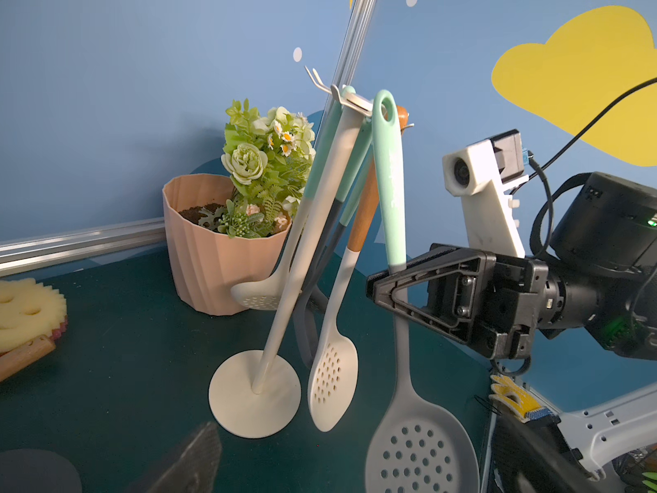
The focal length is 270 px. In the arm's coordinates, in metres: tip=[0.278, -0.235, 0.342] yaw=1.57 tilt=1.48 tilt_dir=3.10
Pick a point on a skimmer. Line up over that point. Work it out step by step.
Skimmer: at (416, 452)
Going straight down, the gripper lands: below the image
Error right in the image ≈ 0.114 m
Error up in the image ≈ 0.066 m
Image right, in the arm's axes = (cos(yaw), sin(yaw)) = (cos(1.57), sin(1.57)) = (0.001, 1.000)
Image up, in the arm's axes = (-sin(yaw), cos(yaw)) = (-1.000, 0.001)
Move = error right × image right + error up × image up = 0.114 × (0.001, 1.000) + 0.066 × (-1.000, 0.001) = (-0.066, 0.114) m
Goal = tip + move = (0.278, -0.235) + (-0.066, 0.114) = (0.212, -0.121) m
Length of the move = √((-0.066)² + 0.114²) = 0.132 m
Lined up to begin with (within 0.02 m)? 0.132 ≥ 0.02, so no
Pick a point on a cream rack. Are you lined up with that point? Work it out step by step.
Cream rack: at (253, 395)
Going straight down, the gripper lands: below the image
Error right in the image ≈ -0.027 m
Error up in the image ≈ 0.202 m
Image right, in the arm's axes = (cos(yaw), sin(yaw)) = (cos(1.57), sin(1.57)) = (0.001, 1.000)
Image up, in the arm's axes = (-sin(yaw), cos(yaw)) = (-1.000, 0.001)
Move = error right × image right + error up × image up = -0.027 × (0.001, 1.000) + 0.202 × (-1.000, 0.001) = (-0.202, -0.027) m
Goal = tip + move = (0.278, -0.235) + (-0.202, -0.027) = (0.076, -0.262) m
Length of the move = √((-0.202)² + (-0.027)²) = 0.204 m
Lined up (within 0.02 m)? 0.204 ≥ 0.02, so no
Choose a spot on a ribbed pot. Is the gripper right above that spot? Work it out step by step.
Ribbed pot: at (207, 265)
Going straight down, the gripper lands: below the image
Error right in the image ≈ -0.151 m
Error up in the image ≈ 0.301 m
Image right, in the arm's axes = (cos(yaw), sin(yaw)) = (cos(1.57), sin(1.57)) = (0.001, 1.000)
Image up, in the arm's axes = (-sin(yaw), cos(yaw)) = (-1.000, 0.001)
Move = error right × image right + error up × image up = -0.151 × (0.001, 1.000) + 0.301 × (-1.000, 0.001) = (-0.301, -0.151) m
Goal = tip + move = (0.278, -0.235) + (-0.301, -0.151) = (-0.023, -0.386) m
Length of the move = √((-0.301)² + (-0.151)²) = 0.337 m
Lined up (within 0.02 m)? 0.337 ≥ 0.02, so no
